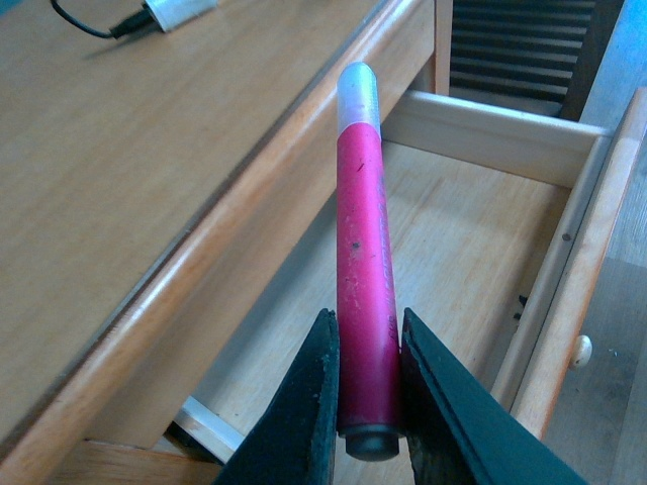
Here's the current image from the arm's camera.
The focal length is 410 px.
Distance of the spot at (33, 429) from the lens? Tell me briefly. Answer: About 149 mm.
Estimate how far from the lens the spot at (145, 173) is. Tell me briefly. Answer: Close to 213 mm.
If you measured straight from the spot at (33, 429) to the spot at (455, 334) with a ruler, what would you get? Tell me briefly. Answer: Estimated: 272 mm.
